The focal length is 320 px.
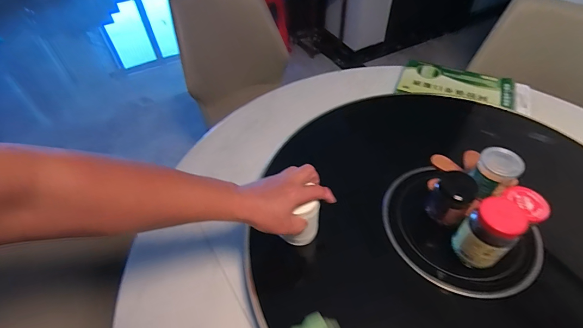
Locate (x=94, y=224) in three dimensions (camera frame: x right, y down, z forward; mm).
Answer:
(-208, 64, 339)

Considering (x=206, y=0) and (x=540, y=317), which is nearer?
(x=206, y=0)

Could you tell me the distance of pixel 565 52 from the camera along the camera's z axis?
117.9cm

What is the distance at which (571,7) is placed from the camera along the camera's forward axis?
1.127 meters

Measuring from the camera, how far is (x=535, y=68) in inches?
48.93

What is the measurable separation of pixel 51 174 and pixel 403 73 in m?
0.968

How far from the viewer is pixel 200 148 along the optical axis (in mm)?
820

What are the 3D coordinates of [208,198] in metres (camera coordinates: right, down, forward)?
(-0.108, 0.045, 0.413)

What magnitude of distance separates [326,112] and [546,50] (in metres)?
1.002

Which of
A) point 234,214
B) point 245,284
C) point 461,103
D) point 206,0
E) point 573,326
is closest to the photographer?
point 234,214

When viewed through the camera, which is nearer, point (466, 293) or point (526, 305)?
point (466, 293)

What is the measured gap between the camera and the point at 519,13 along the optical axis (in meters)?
1.219

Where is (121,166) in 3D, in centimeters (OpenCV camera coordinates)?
(-18.6, 0.3, 34.9)

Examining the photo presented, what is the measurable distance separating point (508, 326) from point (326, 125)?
1714 millimetres

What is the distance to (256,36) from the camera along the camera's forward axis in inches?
62.89

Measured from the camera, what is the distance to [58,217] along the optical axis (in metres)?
0.313

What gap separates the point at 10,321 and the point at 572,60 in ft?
5.732

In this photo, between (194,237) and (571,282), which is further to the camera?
(571,282)

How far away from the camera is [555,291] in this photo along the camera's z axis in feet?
5.547

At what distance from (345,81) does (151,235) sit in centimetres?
70.2

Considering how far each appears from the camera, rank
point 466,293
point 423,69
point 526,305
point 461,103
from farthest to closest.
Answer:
1. point 526,305
2. point 423,69
3. point 461,103
4. point 466,293

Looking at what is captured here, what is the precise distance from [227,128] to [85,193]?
548 mm

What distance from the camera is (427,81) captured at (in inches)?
38.74
